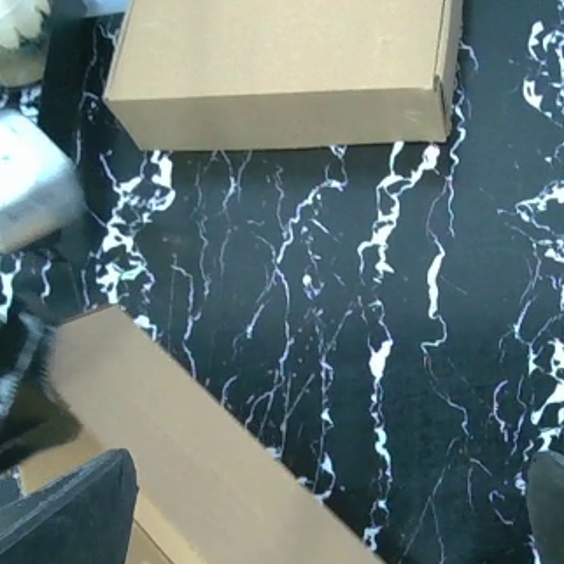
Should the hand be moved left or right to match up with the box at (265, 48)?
Left.

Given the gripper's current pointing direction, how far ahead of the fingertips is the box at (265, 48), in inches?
16.7 inches forward.

